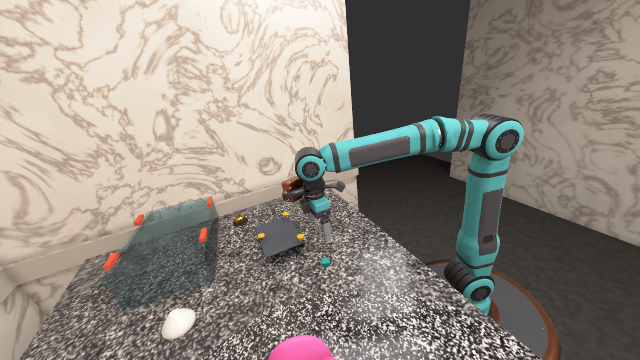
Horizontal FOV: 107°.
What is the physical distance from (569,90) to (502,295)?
1836 millimetres

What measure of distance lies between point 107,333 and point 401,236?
2.021 metres

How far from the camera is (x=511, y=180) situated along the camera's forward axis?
2.431 metres

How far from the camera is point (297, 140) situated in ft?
4.618

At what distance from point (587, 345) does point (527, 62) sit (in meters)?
2.083

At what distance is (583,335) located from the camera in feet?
4.223

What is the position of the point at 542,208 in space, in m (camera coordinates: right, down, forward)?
(2.115, 0.271, 2.252)

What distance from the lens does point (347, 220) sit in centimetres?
106.5

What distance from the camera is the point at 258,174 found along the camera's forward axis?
54.24 inches

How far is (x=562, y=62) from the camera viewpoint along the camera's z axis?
185.0cm

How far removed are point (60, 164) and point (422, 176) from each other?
331.2cm

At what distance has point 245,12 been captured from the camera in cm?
108.8

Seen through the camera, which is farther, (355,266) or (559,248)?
(559,248)

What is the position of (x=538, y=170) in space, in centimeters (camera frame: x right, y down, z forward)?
(202.5, -8.8, 219.4)

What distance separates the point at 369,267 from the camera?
806mm

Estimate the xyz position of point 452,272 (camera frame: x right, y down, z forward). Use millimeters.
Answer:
(534, 373, 954)

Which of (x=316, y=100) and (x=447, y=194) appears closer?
(x=316, y=100)

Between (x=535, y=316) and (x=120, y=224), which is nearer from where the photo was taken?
(x=535, y=316)

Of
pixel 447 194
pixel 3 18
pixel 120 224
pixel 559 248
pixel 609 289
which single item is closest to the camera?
pixel 3 18

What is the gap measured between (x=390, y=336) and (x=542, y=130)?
2.462 meters

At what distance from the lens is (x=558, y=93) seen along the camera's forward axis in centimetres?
192.1

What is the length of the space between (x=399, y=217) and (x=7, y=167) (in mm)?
2583

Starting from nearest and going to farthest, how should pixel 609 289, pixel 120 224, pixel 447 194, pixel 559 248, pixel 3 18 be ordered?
pixel 3 18 < pixel 120 224 < pixel 609 289 < pixel 559 248 < pixel 447 194
